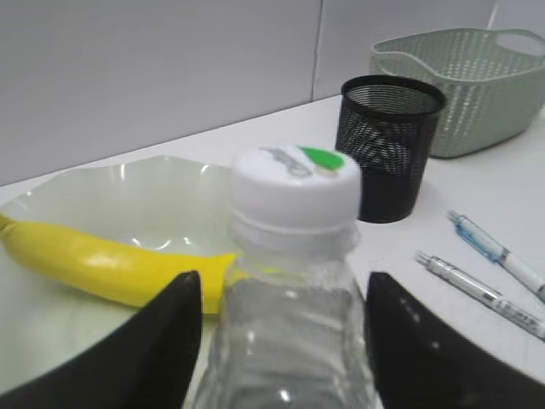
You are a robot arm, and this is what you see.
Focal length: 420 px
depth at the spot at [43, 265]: 250 millimeters
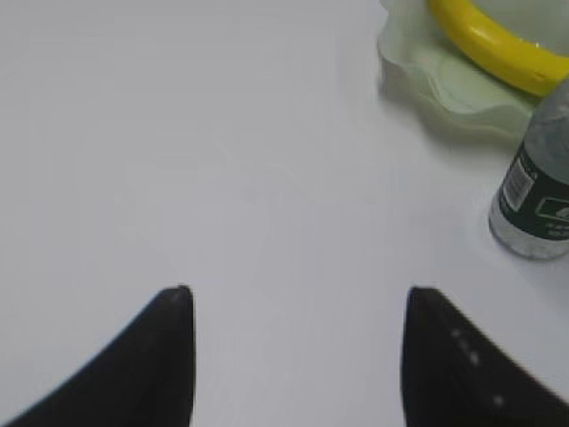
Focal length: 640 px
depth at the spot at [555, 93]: 368 millimeters
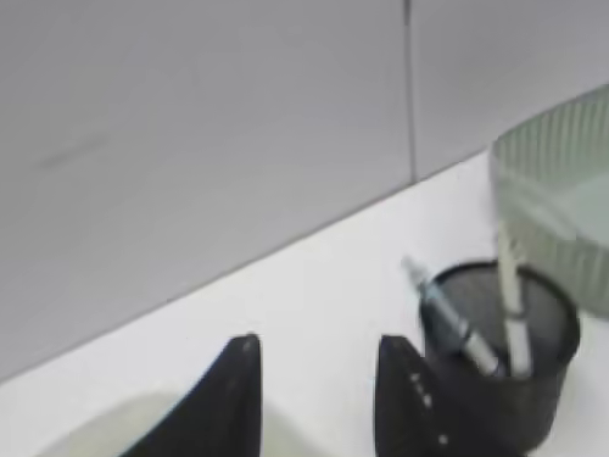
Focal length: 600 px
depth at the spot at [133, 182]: 451 millimeters
